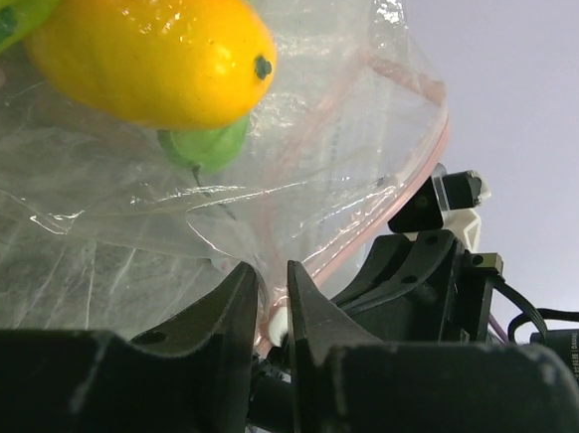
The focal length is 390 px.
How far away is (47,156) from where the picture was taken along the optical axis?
0.198 meters

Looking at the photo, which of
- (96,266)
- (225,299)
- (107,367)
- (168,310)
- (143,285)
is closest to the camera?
(107,367)

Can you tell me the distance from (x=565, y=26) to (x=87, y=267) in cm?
79.6

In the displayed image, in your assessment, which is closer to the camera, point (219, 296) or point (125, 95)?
point (219, 296)

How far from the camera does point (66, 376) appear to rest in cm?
3.1

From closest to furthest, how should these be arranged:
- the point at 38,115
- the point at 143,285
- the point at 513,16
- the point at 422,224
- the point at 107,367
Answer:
the point at 107,367
the point at 38,115
the point at 422,224
the point at 143,285
the point at 513,16

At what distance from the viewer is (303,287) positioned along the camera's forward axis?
0.363 ft

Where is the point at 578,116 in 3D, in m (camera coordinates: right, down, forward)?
(0.475, -0.164, 0.637)

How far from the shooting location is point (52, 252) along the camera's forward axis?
20.9cm

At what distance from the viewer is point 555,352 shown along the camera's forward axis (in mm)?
217

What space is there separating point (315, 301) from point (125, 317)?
21.6 cm

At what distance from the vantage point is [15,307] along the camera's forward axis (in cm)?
19.4

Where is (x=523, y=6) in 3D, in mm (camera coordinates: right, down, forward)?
(405, -363, 672)

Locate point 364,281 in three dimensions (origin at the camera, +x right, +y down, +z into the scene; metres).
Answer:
(0.041, 0.036, 0.212)

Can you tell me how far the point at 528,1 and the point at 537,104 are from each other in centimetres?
18.1

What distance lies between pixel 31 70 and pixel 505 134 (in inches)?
27.69

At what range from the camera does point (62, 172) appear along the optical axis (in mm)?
206

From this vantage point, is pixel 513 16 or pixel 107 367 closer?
pixel 107 367

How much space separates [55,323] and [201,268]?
145 mm

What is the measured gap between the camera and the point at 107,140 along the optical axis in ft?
0.716

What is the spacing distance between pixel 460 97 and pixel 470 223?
54.1 cm

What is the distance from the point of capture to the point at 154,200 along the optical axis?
0.253 meters
